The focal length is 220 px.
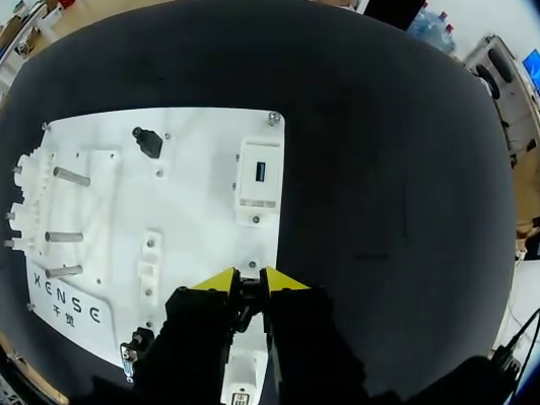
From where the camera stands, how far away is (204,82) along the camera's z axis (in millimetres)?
170

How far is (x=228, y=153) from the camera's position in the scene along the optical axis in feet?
0.51

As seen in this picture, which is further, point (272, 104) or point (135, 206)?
point (272, 104)

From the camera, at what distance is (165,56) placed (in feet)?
0.57

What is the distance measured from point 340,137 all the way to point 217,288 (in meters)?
0.15

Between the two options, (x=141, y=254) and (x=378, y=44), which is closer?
(x=141, y=254)

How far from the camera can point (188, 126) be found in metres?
0.16

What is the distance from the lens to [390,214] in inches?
6.42

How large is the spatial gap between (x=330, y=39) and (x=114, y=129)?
25.0 cm

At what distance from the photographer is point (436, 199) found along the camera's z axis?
0.17 metres

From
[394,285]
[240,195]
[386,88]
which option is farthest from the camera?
[386,88]

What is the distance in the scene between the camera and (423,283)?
15.8 centimetres

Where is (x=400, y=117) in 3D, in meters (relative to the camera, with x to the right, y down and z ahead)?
(0.134, -0.085, 0.177)

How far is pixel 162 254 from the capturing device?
0.14m

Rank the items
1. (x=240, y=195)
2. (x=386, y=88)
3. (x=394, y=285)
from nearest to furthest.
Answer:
(x=240, y=195) < (x=394, y=285) < (x=386, y=88)

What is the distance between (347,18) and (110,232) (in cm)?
37.0

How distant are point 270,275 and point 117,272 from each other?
0.13 m

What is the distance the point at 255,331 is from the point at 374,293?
3.97 inches

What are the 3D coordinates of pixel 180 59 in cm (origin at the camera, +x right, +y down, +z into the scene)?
(-9.2, -14.8, 17.2)

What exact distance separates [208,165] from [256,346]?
140 millimetres

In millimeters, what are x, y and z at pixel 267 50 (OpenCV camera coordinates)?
(-1, -155, 179)

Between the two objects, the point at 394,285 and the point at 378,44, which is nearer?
the point at 394,285

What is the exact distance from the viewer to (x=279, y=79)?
0.572 ft
